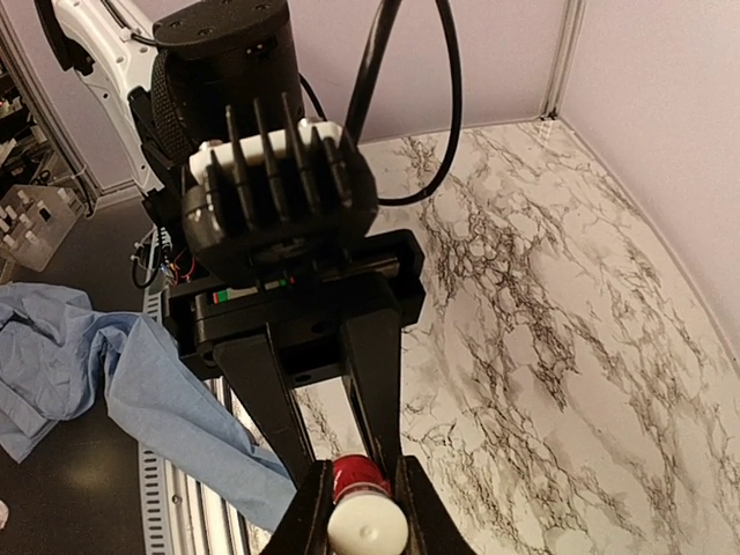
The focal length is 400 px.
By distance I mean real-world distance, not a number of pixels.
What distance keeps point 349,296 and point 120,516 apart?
0.46 meters

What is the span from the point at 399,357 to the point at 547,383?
1.273ft

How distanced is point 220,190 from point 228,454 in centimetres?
37.5

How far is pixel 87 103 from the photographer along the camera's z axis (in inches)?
22.05

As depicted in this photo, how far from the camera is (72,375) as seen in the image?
0.43m

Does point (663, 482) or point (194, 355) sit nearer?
point (194, 355)

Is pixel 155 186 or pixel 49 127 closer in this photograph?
pixel 155 186

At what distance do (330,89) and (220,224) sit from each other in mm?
701

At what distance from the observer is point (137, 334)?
43.3 centimetres

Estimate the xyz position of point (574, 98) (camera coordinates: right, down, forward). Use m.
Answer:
(0.466, -0.381, 0.726)

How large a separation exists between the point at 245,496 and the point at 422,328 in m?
0.29

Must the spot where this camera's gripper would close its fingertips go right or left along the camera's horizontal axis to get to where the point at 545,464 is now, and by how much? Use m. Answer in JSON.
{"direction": "right", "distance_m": 0.207}

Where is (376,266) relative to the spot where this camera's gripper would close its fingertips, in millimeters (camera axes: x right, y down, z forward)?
(5, -55, 55)

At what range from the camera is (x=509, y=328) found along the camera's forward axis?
0.48m

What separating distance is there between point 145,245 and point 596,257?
73.4 cm

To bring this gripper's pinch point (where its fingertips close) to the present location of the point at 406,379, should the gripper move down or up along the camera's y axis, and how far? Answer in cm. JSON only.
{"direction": "down", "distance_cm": 7.2}

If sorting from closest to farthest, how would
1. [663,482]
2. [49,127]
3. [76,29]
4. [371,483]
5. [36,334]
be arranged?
[371,483] → [76,29] → [663,482] → [36,334] → [49,127]

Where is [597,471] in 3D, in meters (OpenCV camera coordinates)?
(0.274, 0.227, 0.365)

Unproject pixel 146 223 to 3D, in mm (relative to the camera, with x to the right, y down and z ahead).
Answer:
(-383, -90, 643)

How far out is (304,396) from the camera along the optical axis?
17.72 inches

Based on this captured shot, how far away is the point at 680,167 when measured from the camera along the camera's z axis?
49.4cm

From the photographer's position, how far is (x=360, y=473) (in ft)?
0.27

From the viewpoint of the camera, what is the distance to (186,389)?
0.42 m

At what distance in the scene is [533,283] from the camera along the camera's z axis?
520 millimetres

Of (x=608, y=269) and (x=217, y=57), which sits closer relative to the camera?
(x=217, y=57)

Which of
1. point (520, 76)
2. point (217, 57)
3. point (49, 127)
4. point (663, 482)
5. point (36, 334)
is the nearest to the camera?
point (217, 57)

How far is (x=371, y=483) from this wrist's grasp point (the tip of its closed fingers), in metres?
0.02
